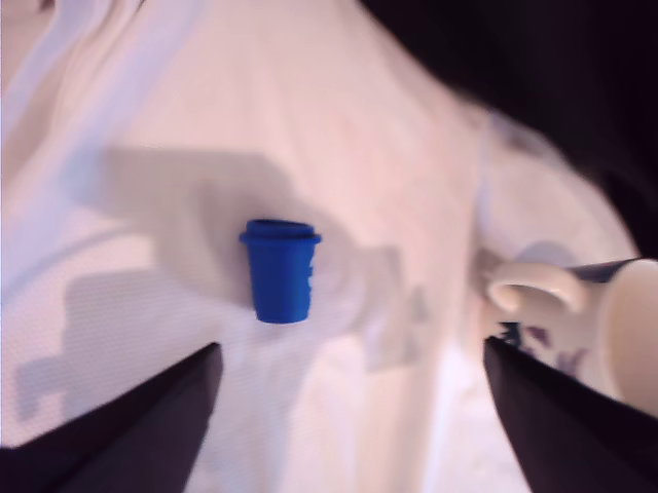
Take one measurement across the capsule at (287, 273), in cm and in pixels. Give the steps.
Actual size ≈ 2.9 cm
Edge pixels: (249, 267), (312, 277)
Size in pixels = √((312 - 249)² + (277 - 267)²) = 64 px
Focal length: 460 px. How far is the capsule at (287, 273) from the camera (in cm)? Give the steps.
Distance = focal length × actual size / size in pixels = 460 × 2.9 / 64 = 20.8 cm
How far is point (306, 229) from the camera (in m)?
0.210
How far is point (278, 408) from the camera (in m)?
0.216
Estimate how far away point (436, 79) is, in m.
0.299
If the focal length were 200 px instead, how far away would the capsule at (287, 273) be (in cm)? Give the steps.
Distance = focal length × actual size / size in pixels = 200 × 2.9 / 64 = 9.1 cm
